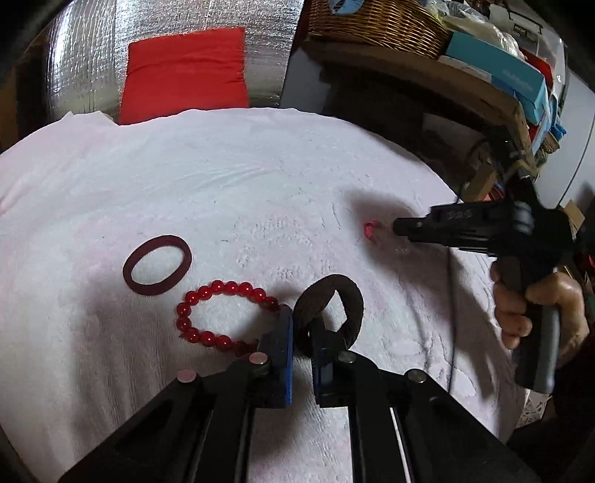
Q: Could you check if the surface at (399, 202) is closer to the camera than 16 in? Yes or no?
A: Yes.
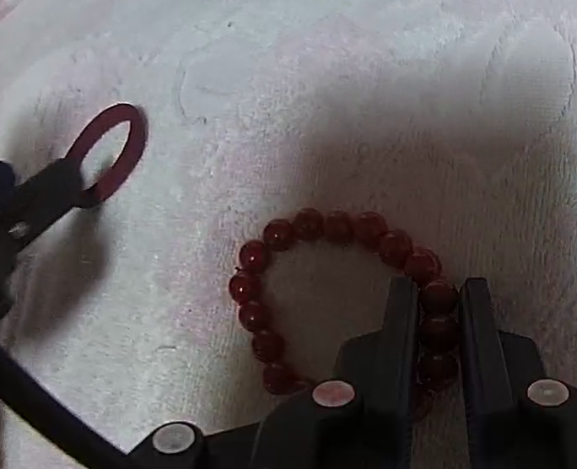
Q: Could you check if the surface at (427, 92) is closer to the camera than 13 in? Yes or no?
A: Yes.
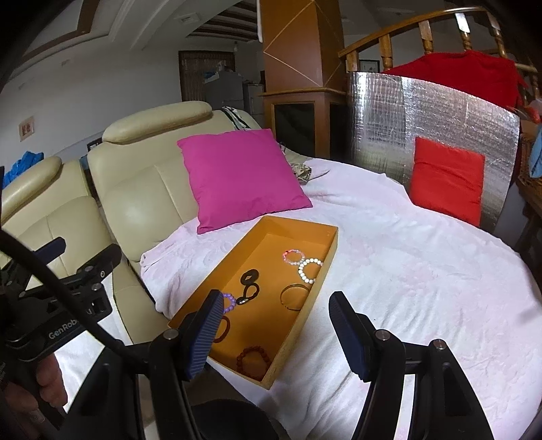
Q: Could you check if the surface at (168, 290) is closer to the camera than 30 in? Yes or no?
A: Yes.
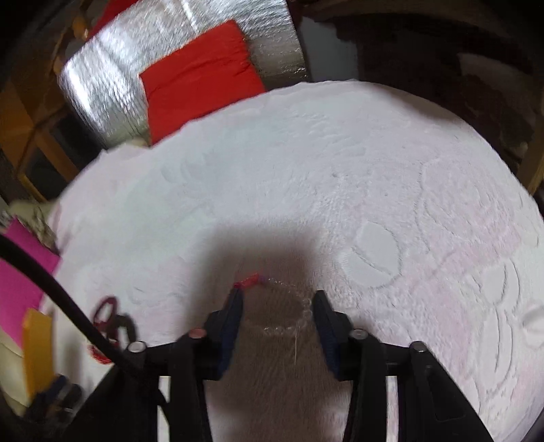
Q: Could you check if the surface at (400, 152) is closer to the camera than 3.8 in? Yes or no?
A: No.
